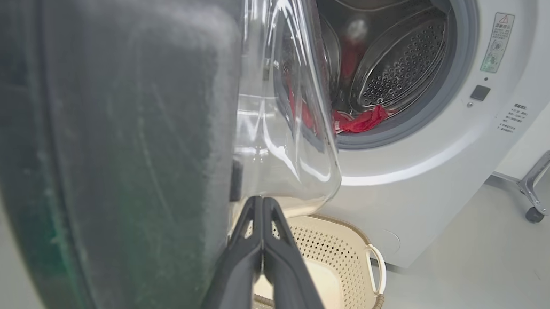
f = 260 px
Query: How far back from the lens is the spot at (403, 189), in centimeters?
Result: Measured from the camera, the spot at (403, 189) is 51.3 cm away.
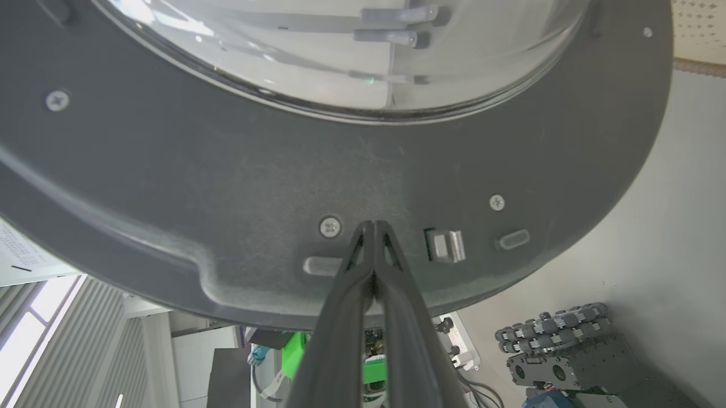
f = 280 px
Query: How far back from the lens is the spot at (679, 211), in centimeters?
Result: Measured from the camera, the spot at (679, 211) is 35.9 cm away.
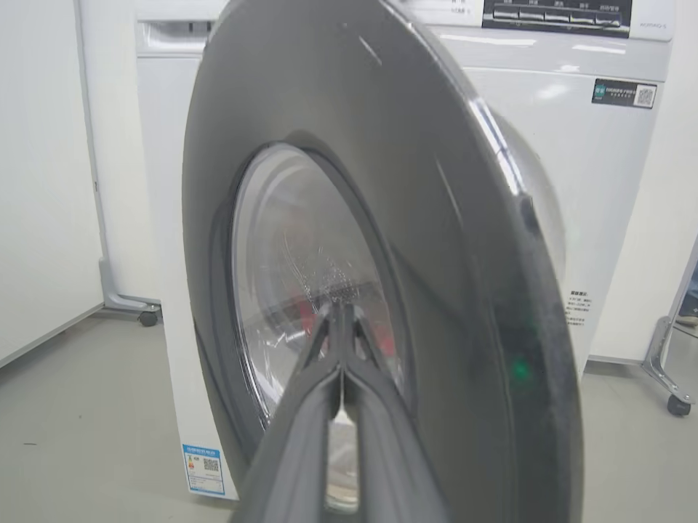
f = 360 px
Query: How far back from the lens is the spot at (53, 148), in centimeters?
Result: Measured from the camera, the spot at (53, 148) is 90.6 cm away.
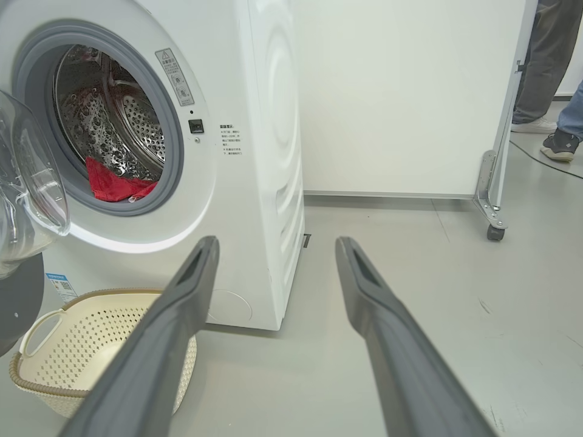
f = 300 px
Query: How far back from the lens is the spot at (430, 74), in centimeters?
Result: Measured from the camera, the spot at (430, 74) is 89.1 cm away.
